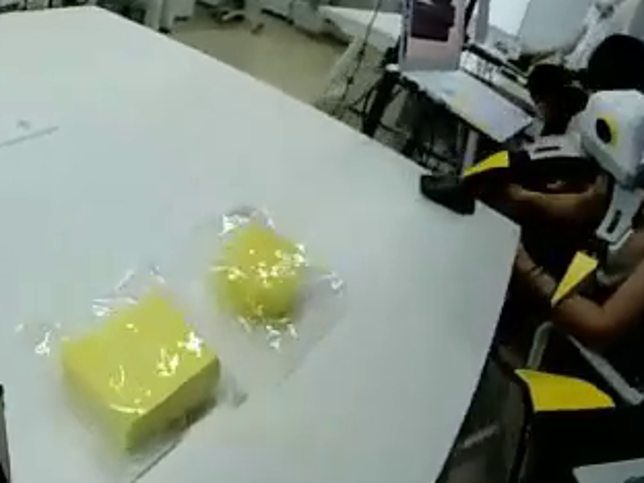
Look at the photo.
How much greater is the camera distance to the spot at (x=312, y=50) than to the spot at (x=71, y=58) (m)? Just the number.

3.528

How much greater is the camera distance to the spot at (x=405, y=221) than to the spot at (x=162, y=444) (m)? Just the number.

0.321

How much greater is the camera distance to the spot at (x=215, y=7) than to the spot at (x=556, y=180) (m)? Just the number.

3.810

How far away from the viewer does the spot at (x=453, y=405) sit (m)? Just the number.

0.366

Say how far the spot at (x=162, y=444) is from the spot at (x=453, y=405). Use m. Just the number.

0.248

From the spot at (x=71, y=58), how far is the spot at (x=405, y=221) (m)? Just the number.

0.643

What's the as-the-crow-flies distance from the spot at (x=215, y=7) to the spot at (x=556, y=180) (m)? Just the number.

4.750

